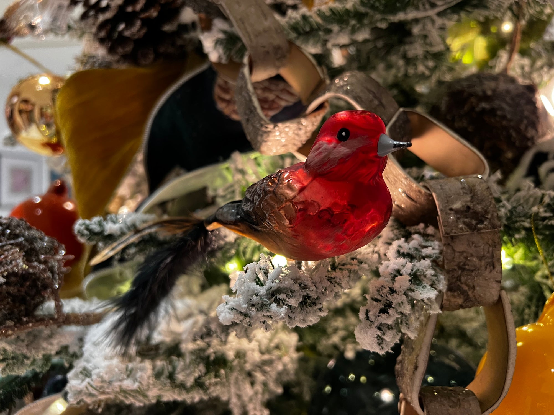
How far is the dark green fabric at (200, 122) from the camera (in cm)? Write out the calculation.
Edges: (145, 166), (241, 125)
True span ≈ 11.3 cm
Apparent span = √((241 − 145)² + (166 − 125)²) = 104 px
Focal length ≈ 380 px
Distance from the camera = focal length × true span ÷ apparent span = 380 × 11.3 ÷ 104 = 41.3 cm
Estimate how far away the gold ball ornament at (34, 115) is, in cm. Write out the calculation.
Edges: (41, 74), (41, 154)
True span ≈ 11.1 cm
Apparent span = 154 − 74 = 80 px
Distance from the camera = focal length × true span ÷ apparent span = 380 × 11.1 ÷ 80 = 52.7 cm
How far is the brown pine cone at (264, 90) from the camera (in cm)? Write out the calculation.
Edges: (213, 98), (299, 100)
True span ≈ 8.1 cm
Apparent span = √((299 − 213)² + (100 − 98)²) = 86 px
Distance from the camera = focal length × true span ÷ apparent span = 380 × 8.1 ÷ 86 = 35.8 cm
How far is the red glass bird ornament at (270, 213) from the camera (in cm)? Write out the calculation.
Edges: (120, 315), (409, 145)
True span ≈ 16.0 cm
Apparent span = √((409 − 120)² + (315 − 145)²) = 335 px
Distance from the camera = focal length × true span ÷ apparent span = 380 × 16.0 ÷ 335 = 18.1 cm
